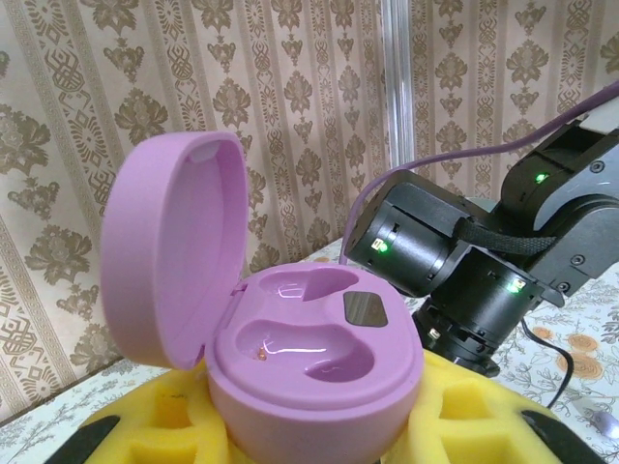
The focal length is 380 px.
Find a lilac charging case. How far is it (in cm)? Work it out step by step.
Position in the image: (312, 384)
Edge pixels: (115, 183), (388, 446)
Span in pixels = √((388 - 115)² + (446 - 183)²) = 379 px
Actual span ≈ 5.7 cm
Depth = focal length · actual span / span in pixels = 380 · 5.7 / 379 = 5.7 cm
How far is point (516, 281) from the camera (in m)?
0.229
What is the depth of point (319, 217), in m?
0.758
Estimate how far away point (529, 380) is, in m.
0.378
